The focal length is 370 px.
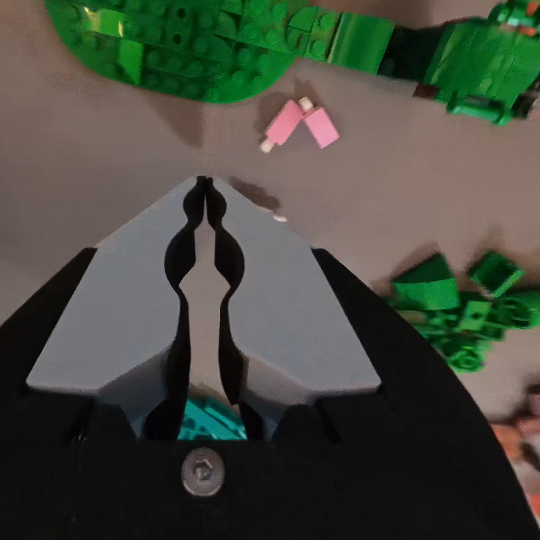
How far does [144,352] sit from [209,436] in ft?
0.597

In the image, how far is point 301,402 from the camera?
0.229 feet

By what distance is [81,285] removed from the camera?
0.264 feet

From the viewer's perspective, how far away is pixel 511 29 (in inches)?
4.06

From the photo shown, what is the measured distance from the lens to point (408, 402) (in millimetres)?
71

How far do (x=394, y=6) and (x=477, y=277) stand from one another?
12.4 centimetres

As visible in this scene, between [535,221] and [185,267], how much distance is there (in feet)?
0.524

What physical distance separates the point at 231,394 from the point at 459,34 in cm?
10.9

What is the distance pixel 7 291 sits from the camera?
177 millimetres

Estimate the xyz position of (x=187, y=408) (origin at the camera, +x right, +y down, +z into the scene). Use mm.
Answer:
(-49, 75, 217)

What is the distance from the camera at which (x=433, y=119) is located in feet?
0.507

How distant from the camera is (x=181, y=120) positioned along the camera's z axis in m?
0.142

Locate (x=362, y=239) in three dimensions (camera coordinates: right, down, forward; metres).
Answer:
(0.040, -0.015, 0.181)

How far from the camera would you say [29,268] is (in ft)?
0.561

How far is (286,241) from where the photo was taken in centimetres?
10.1

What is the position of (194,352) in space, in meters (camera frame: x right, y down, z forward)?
(-0.044, 0.044, 0.208)

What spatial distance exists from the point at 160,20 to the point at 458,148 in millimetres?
128
